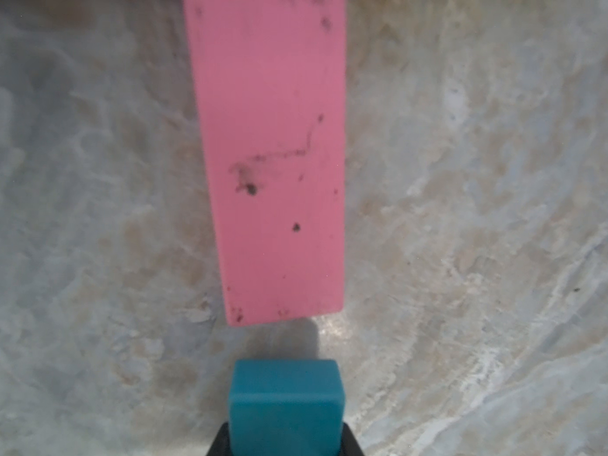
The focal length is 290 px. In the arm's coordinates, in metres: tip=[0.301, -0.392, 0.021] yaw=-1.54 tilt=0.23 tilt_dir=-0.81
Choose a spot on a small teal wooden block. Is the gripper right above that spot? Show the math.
Small teal wooden block: pixel (283, 391)
Spot straight below the gripper: (286, 432)
Gap right in the picture ≈ -0.002 m
Gap up in the picture ≈ 0.026 m
Picture right, in the arm's axes = (cos(yaw), sin(yaw)) = (cos(-1.54), sin(-1.54)) = (0.031, -1.000)
Picture up, in the arm's axes = (-sin(yaw), cos(yaw)) = (1.000, 0.031)
Move = gap right * picture right + gap up * picture up = -0.002 * (0.031, -1.000) + 0.026 * (1.000, 0.031) = (0.026, 0.003) m
New position = tip + move = (0.301, -0.392) + (0.026, 0.003) = (0.327, -0.389) m
Length of the move = sqrt(0.026^2 + 0.003^2) = 0.026 m
Lined up (within 0.02 m)? 0.026 >= 0.02, so no
